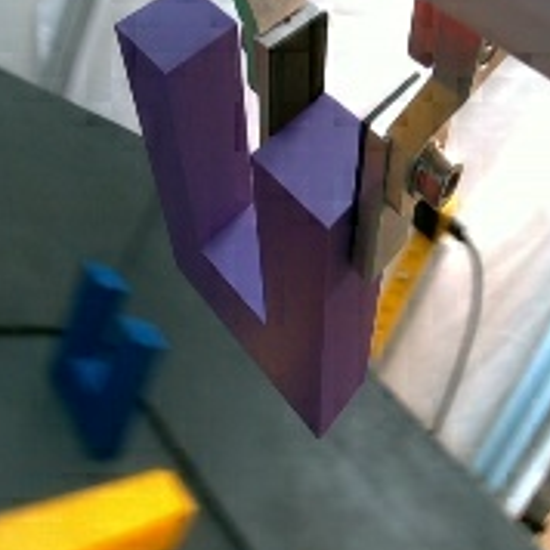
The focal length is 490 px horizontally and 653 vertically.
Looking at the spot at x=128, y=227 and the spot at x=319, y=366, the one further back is the spot at x=128, y=227.
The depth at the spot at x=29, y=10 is 975 millimeters.
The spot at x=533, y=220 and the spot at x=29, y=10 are 948 millimeters apart.
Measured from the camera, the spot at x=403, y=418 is 515 millimeters away.
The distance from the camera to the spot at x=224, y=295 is 205 millimeters.
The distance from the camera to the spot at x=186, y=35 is 166 millimeters.
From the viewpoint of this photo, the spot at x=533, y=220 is 537 millimeters away.
